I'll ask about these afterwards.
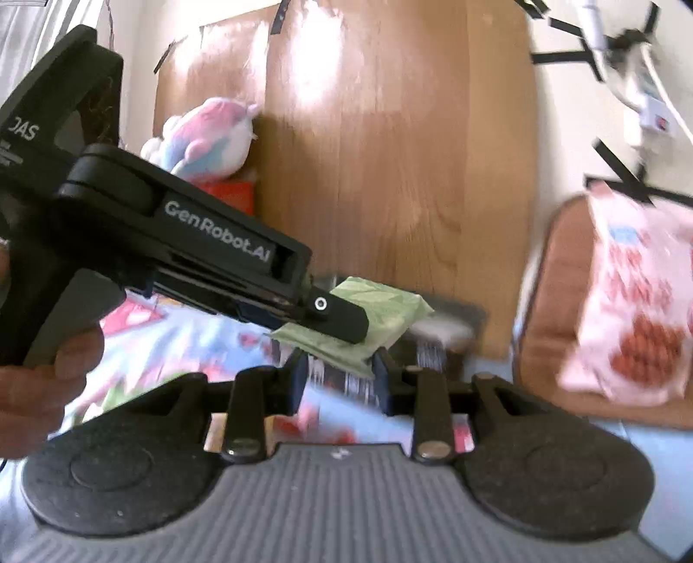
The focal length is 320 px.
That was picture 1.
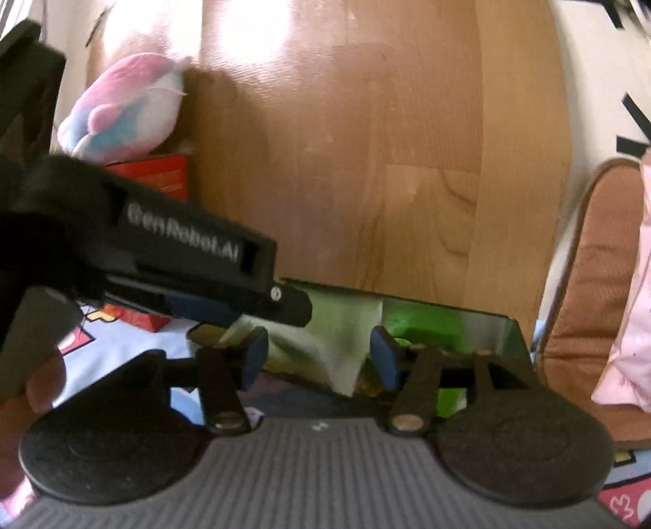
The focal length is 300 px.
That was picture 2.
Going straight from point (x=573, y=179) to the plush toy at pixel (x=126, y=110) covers 44.2cm.
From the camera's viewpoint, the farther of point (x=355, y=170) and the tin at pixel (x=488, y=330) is point (x=355, y=170).
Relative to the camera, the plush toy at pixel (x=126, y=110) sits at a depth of 23.1cm.
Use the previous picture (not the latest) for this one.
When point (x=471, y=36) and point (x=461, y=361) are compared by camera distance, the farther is point (x=471, y=36).
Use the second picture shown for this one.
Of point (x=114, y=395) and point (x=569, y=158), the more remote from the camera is point (x=569, y=158).
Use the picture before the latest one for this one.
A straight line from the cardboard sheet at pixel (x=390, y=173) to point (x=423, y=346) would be 25.1cm long.
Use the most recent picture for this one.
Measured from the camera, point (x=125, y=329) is 29.6cm away.
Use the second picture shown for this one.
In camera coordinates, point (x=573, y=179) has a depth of 20.1cm.
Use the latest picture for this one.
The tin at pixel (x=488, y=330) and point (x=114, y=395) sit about 23.3cm from each other.
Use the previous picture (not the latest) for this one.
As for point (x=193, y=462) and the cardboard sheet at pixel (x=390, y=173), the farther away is the cardboard sheet at pixel (x=390, y=173).
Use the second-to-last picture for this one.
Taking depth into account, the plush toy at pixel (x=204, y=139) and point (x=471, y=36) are 38.9cm apart.
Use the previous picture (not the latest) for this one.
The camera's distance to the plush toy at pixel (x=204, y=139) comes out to 38.5cm.
